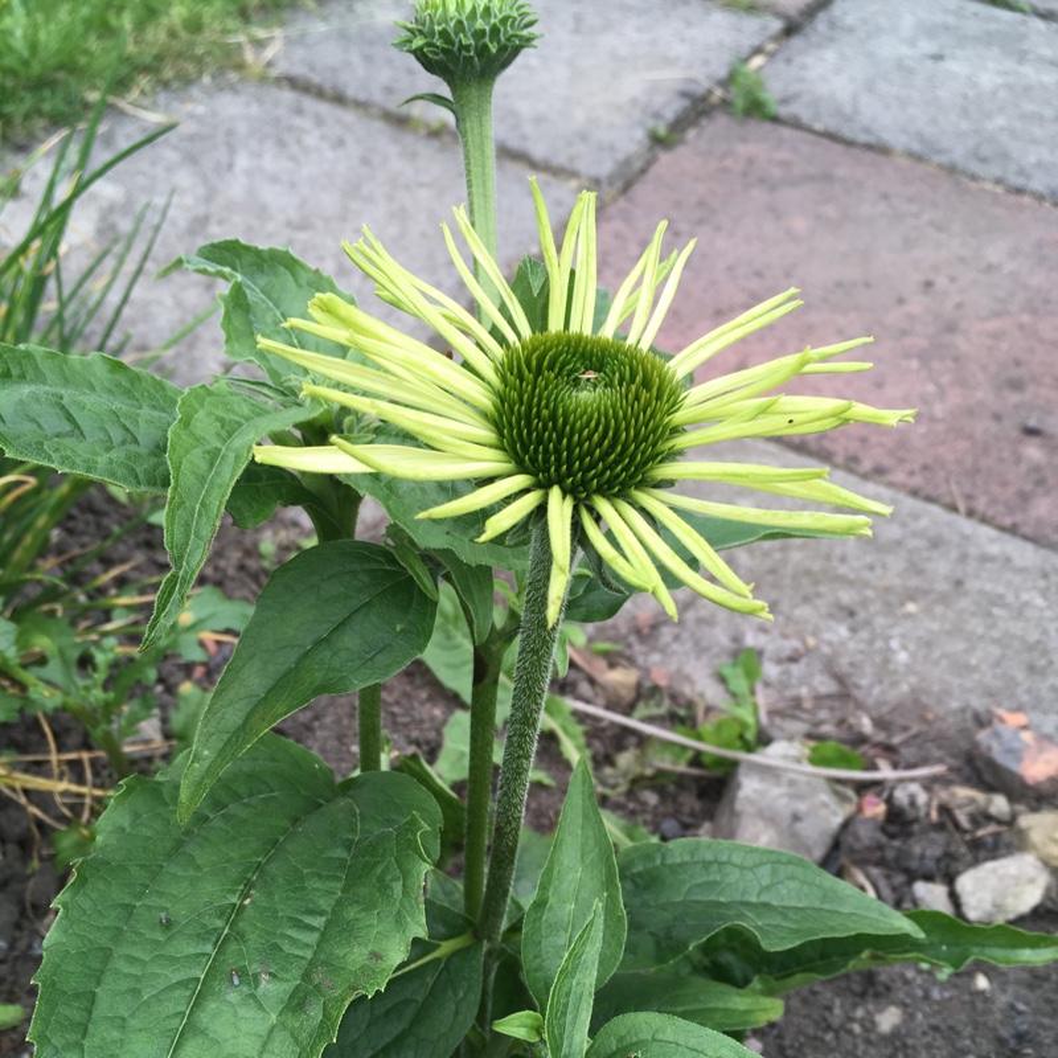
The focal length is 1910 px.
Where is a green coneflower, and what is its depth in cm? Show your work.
Pixel: (577, 410)
Edge pixels: (265, 341), (884, 505)
Size in pixels = √((884 - 265)² + (505 - 341)²) = 640 px
Physical size ≈ 10.1 cm
Distance = focal length · physical size / size in pixels = 1910 · 10.1 / 640 = 30.1 cm
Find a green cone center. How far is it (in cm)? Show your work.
Pixel: (585, 411)
Edge pixels: (496, 388), (675, 435)
Size in pixels = √((675 - 496)² + (435 - 388)²) = 185 px
Physical size ≈ 2.9 cm
Distance = focal length · physical size / size in pixels = 1910 · 2.9 / 185 = 29.9 cm
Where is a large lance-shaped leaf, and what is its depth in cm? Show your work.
Pixel: (737, 898)
Edge pixels: (623, 890), (919, 930)
Size in pixels = √((919 - 623)² + (930 - 890)²) = 299 px
Physical size ≈ 5.9 cm
Distance = focal length · physical size / size in pixels = 1910 · 5.9 / 299 = 37.7 cm
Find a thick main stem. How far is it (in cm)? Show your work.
Pixel: (521, 733)
Edge pixels: (489, 943), (545, 523)
Size in pixels = √((545 - 489)² + (943 - 523)²) = 424 px
Physical size ≈ 7.3 cm
Distance = focal length · physical size / size in pixels = 1910 · 7.3 / 424 = 32.9 cm
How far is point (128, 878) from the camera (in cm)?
32.8
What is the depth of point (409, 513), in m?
0.30
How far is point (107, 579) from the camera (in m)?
0.53
